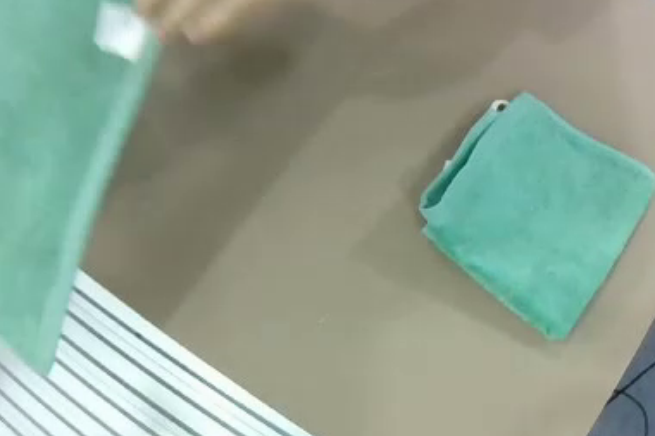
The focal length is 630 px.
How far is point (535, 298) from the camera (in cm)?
55.2
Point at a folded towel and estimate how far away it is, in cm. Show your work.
Pixel: (538, 212)
Endpoints: (453, 156), (614, 264)
Size in pixels = √((614 - 453)² + (264 - 156)²) = 194 px
Physical size ≈ 18.0 cm
Depth = focal length × physical size / size in pixels = 630 × 18.0 / 194 = 58.5 cm
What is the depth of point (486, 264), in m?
0.55
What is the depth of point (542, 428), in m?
0.57
